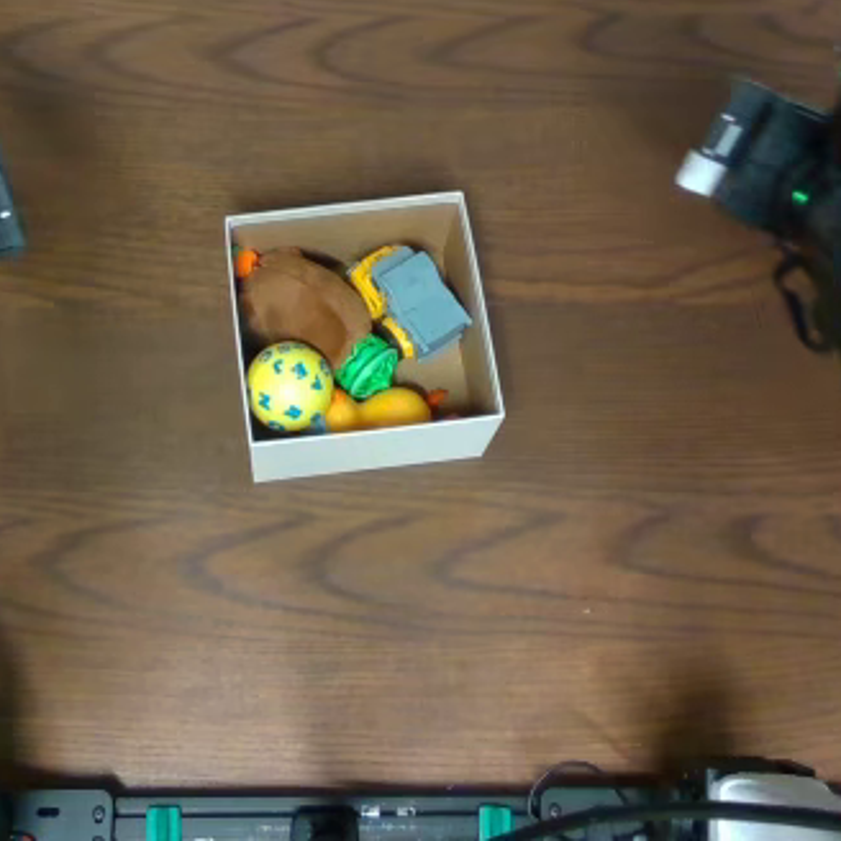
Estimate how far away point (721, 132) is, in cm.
65.4
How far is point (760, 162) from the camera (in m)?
0.64
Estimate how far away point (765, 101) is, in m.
0.64
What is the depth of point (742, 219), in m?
0.66
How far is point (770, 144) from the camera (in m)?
0.63
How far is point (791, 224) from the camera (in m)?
0.61
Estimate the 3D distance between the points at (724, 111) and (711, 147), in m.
0.02
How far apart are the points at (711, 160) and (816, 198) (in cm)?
7.8
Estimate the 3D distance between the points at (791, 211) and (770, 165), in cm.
3.6
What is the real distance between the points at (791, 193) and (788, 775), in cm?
33.9
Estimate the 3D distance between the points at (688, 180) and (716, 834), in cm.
37.5
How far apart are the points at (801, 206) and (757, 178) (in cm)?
4.7
